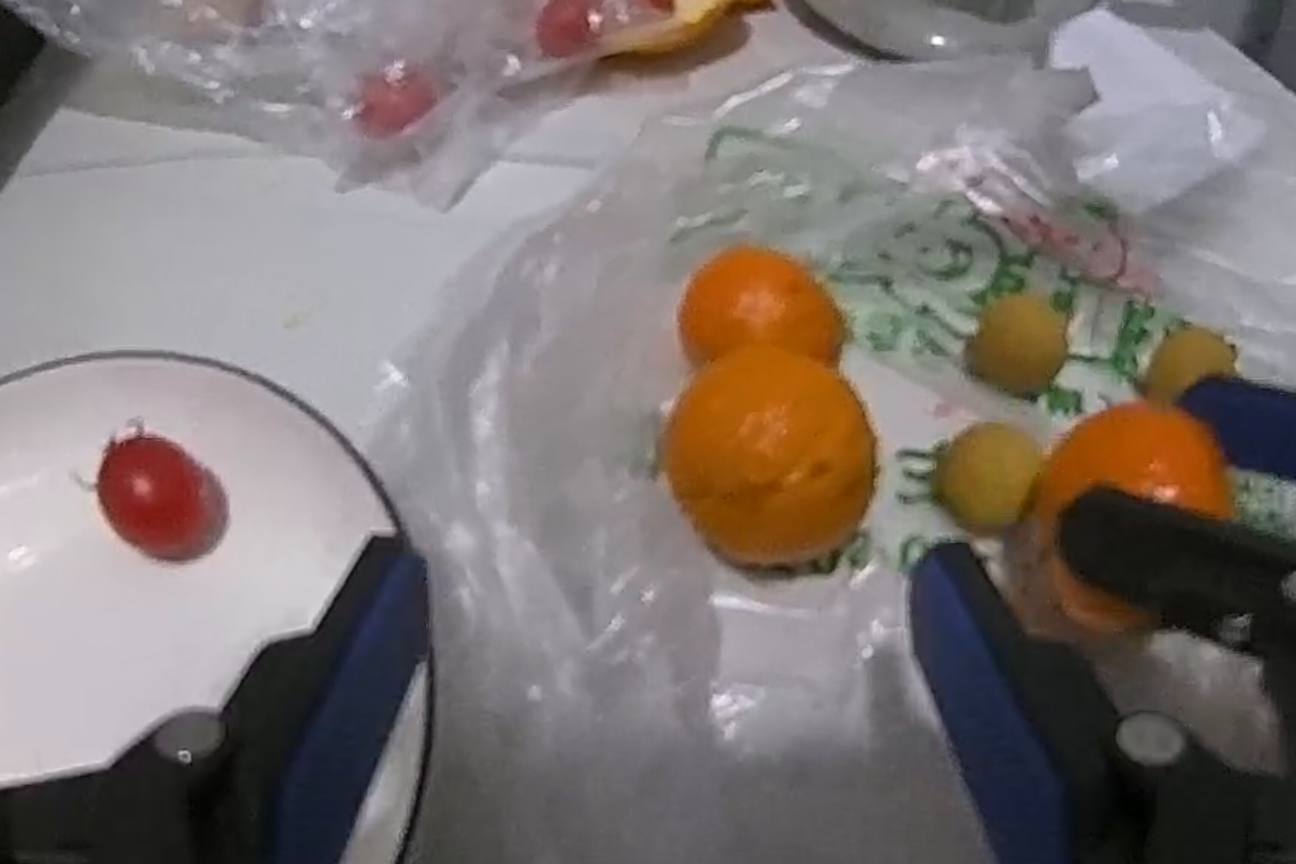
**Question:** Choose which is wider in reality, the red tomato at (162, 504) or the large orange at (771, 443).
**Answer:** large orange

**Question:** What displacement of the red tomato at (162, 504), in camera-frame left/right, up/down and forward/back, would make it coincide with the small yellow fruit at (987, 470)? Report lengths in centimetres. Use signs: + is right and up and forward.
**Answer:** [17.8, 0.7, 1.6]

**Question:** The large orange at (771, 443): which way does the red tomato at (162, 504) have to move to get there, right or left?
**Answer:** right

